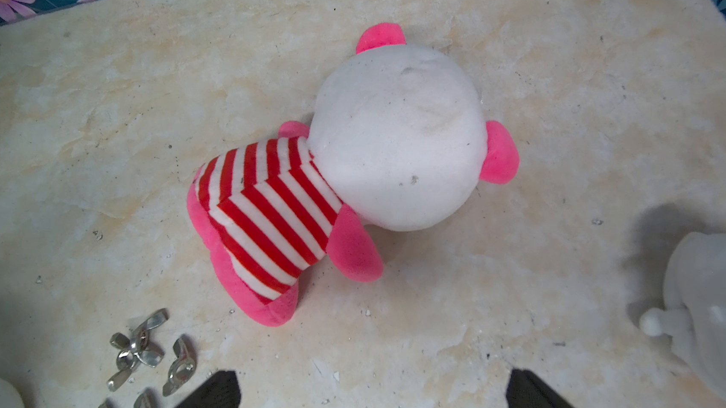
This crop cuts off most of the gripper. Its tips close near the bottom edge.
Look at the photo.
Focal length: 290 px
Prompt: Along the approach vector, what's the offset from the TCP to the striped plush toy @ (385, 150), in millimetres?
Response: Something like 86mm.

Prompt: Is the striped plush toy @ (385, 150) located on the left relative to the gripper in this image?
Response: No.

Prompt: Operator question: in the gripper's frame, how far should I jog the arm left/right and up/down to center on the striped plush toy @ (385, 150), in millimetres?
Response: Go 11mm right and 53mm up.

